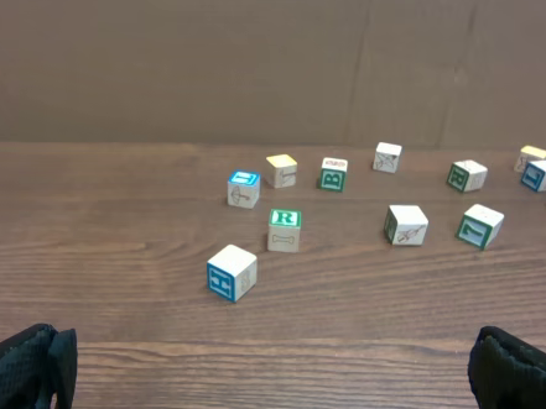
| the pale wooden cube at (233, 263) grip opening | 4.4 cm |
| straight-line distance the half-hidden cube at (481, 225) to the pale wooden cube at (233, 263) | 25.5 cm |
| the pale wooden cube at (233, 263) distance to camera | 32.6 cm |
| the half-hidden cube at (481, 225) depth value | 39.9 cm |
